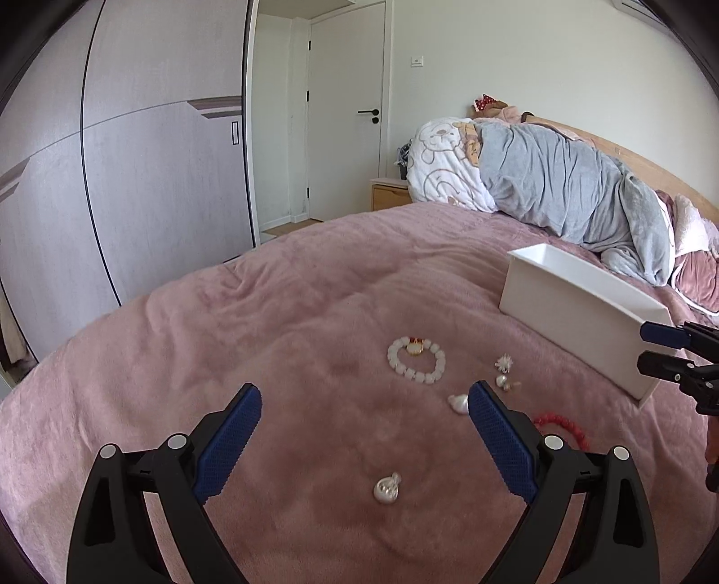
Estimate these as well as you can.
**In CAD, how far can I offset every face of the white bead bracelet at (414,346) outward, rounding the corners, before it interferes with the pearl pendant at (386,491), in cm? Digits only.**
10.1

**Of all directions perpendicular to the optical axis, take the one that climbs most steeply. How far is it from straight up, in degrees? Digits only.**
33

